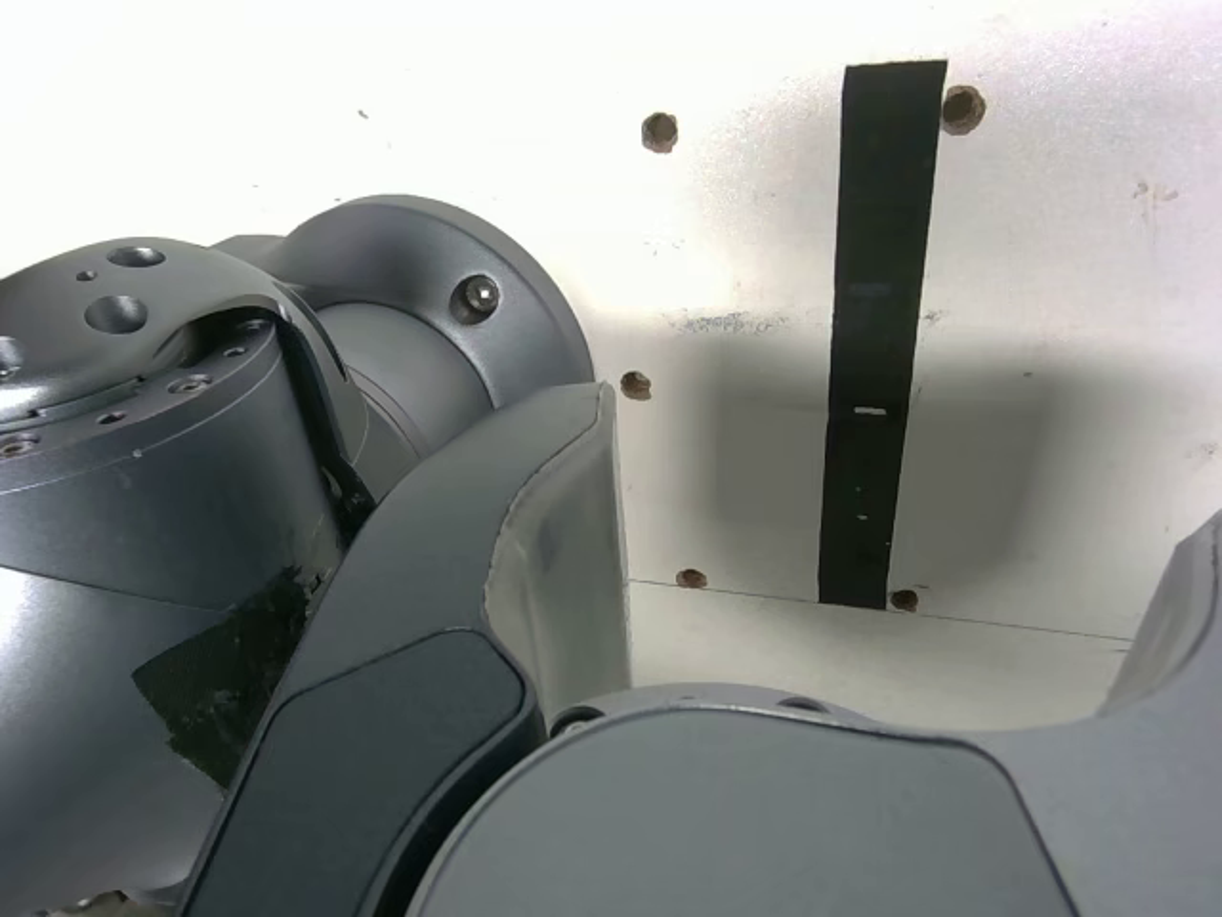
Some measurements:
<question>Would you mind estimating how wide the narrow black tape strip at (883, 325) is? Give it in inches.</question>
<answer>0.8 in.</answer>
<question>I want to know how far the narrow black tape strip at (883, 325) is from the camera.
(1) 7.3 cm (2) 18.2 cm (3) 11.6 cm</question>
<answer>2</answer>
